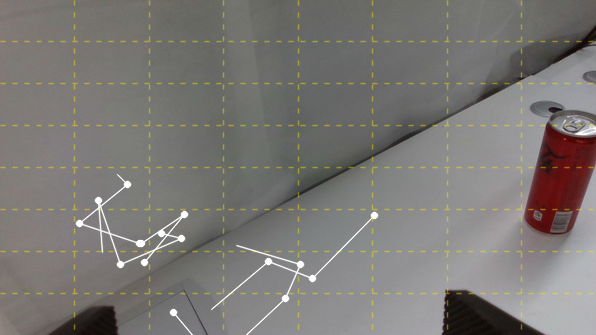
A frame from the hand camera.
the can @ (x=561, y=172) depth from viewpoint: 42.9 centimeters
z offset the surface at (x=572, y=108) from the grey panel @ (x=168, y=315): 11.8 centimeters
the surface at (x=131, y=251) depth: 47.9 centimeters
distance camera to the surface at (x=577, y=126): 41.0 centimeters
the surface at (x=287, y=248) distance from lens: 53.6 centimeters
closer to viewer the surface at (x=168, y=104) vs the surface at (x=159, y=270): The surface at (x=168, y=104)
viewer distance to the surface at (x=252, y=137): 49.8 centimeters
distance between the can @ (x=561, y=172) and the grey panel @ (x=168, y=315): 45.3 centimeters
